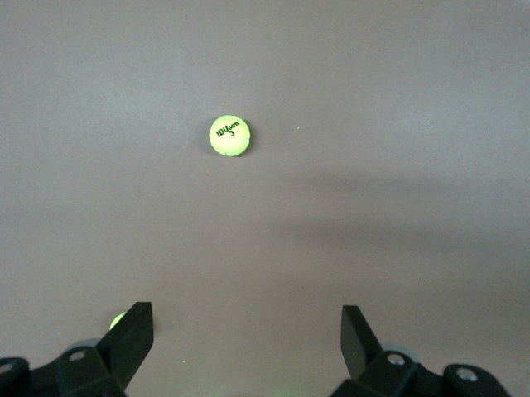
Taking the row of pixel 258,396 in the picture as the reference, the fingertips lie above it.
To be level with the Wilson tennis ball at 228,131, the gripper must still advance 373 mm.
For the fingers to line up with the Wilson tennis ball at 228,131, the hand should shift 53 mm left.
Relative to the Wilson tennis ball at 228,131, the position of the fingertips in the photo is lower.
